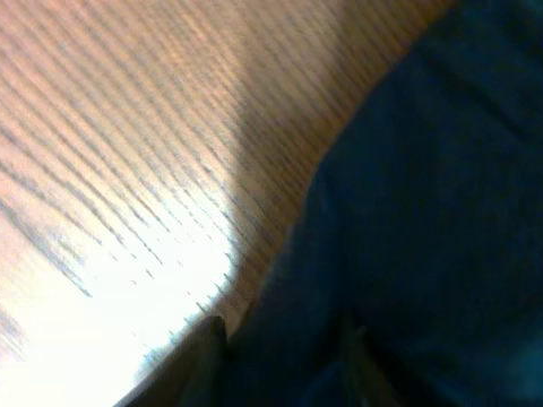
What's the distance from my viewpoint to the spot at pixel (251, 147)? Tell me briefly. Around 0.139 m.
What's the camera depth reading for the spot at pixel (103, 372)? Tell me briefly. I'd estimate 0.152 m.
is the spot at pixel (93, 373) further away than 0.3 m from cam no
How much distance separates the camera from the spot at pixel (238, 202)? Tell me briefly. That's 0.142 m.
Distance of the spot at pixel (483, 338) relative to the spot at pixel (238, 202)? Tell me briefly. The distance is about 0.108 m.
